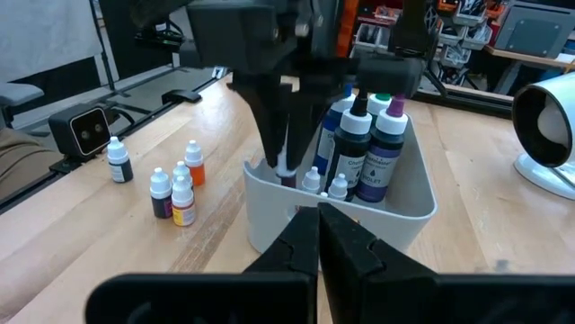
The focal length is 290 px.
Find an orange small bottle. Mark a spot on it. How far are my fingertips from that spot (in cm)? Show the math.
Where the fingertips would meet: pixel (317, 213), depth ≈ 10.9 cm
Orange small bottle: pixel (194, 157), depth ≈ 29.1 cm
Forward = object depth - fingertip depth = 29.1 - 10.9 = 18.2 cm
Right of the fingertips ≈ -10.5 cm
Down from the fingertips ≈ -2.4 cm
Total distance = √(forward² + right² + down²) = √(18.2² + (-10.5)² + (-2.4)²) = 21.1 cm
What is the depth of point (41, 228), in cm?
24.0
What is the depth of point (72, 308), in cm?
19.0
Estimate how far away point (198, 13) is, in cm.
15.0
